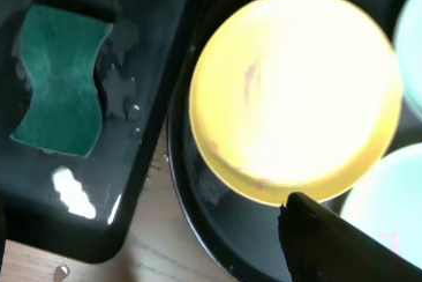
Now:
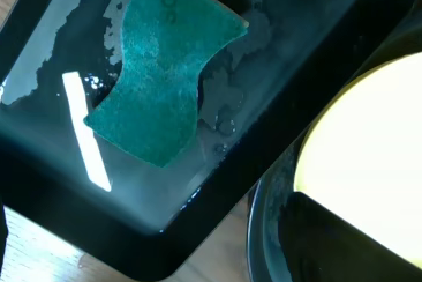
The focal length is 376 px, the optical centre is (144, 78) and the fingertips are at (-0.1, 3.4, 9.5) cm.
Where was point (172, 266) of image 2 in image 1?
[119, 242]
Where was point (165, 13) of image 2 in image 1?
[46, 33]
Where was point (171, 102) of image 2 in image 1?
[73, 100]
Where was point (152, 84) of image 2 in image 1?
[53, 89]
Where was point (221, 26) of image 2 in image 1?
[90, 30]
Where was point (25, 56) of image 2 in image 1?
out of view
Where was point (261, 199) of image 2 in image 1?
[180, 164]
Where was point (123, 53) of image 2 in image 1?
[30, 76]
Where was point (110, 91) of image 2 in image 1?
[28, 109]
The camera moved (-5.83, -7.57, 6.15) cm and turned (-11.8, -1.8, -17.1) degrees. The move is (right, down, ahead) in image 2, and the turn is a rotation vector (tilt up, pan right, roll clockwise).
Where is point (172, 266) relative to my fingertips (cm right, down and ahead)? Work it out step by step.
In image 1: (119, 242)
Lens distortion: small
With the camera's turn undone = (119, 242) rotated by (11.8, 1.8, 17.1) degrees = (99, 145)
Parallax in y = 145 - 266 = -121 px
Pixels from centre = 145 - 78 = 67 px
Depth = (focal length × move down - pixels from centre × move ahead) / parallax = (376 × (-7.57) - 67 × 6.15) / (-121) = (-2846.32 - 412.05) / (-121) = -3258.37 / (-121) = 26.9 cm
Right of the camera ≈ 2.0 cm
Down from the camera ≈ 13.6 cm
From the fingertips = (right, down, depth) - fingertips = (2.0, 13.6, 26.9) - (-0.1, 3.4, 9.5) = (2.1, 10.2, 17.4) cm
Between the fingers? no
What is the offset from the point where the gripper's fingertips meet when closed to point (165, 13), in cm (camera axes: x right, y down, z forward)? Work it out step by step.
In image 1: (46, 33)
Lens distortion: small
With the camera's turn undone = (46, 33) rotated by (11.8, 1.8, 17.1) degrees = (84, -74)
Parallax in y = -74 - 13 = -87 px
Pixels from centre = -74 - 78 = -152 px
Depth = (focal length × move down - pixels from centre × move ahead) / parallax = (376 × (-7.57) - (-152) × 6.15) / (-87) = (-2846.32 - (-934.8)) / (-87) = -1911.52 / (-87) = 22.0 cm
Right of the camera = (x - centre x) × depth / focal length = (165 - 144) × 22.0 / 376 = 1.2 cm
Down from the camera = (y - centre y) × depth / focal length = (13 - 78) × 22.0 / 376 = -3.8 cm
From the fingertips = (right, down, depth) - fingertips = (1.2, -3.8, 22.0) - (-0.1, 3.4, 9.5) = (1.3, -7.2, 12.5) cm
Between the fingers? no
